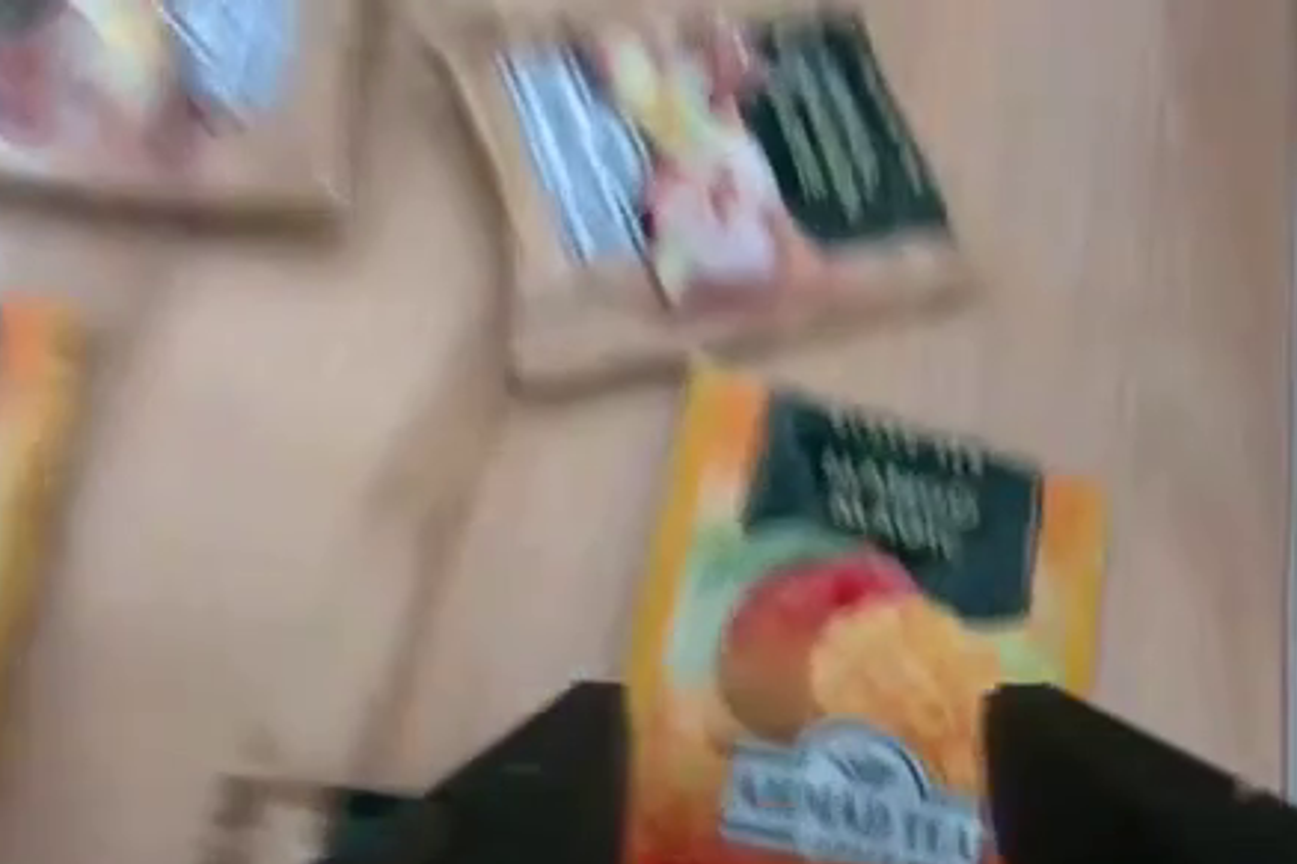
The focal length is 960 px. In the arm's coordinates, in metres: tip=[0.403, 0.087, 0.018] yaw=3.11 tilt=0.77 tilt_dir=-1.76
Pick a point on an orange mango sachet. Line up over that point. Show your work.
Orange mango sachet: pixel (865, 722)
Where the gripper would land: (780, 730)
Offset right in the picture ≈ 0.011 m
Offset up in the picture ≈ 0.001 m
Picture right, in the arm's axes = (cos(yaw), sin(yaw)) = (cos(3.11), sin(3.11)) = (-1.000, 0.032)
Picture up, in the arm's axes = (-sin(yaw), cos(yaw)) = (-0.032, -1.000)
Move = offset right × picture right + offset up × picture up = 0.011 × (-1.000, 0.032) + 0.001 × (-0.032, -1.000) = (-0.011, -0.001) m
Target = tip + move = (0.403, 0.087) + (-0.011, -0.001) = (0.392, 0.086) m
Distance to move = √((-0.011)² + (-0.001)²) = 0.011 m
Lined up to begin with (within 0.02 m)? 0.011 < 0.02, so yes
